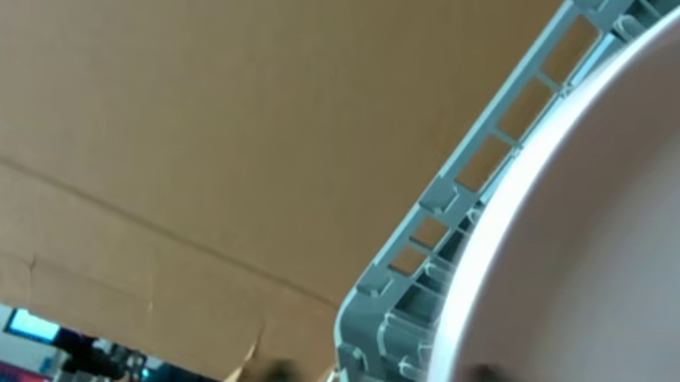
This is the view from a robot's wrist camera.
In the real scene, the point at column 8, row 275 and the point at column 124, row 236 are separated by eleven centimetres, point to point.
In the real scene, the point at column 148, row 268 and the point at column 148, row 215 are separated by six centimetres, point to point.
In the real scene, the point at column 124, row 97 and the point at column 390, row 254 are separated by twenty-seven centimetres, point to point.
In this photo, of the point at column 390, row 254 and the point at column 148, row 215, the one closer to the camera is the point at column 390, row 254.
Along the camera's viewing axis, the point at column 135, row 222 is fifty-two centimetres out.
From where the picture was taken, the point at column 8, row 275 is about fifty-two centimetres away.
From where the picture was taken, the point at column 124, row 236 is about fifty-two centimetres away.
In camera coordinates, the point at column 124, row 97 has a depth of forty-seven centimetres.
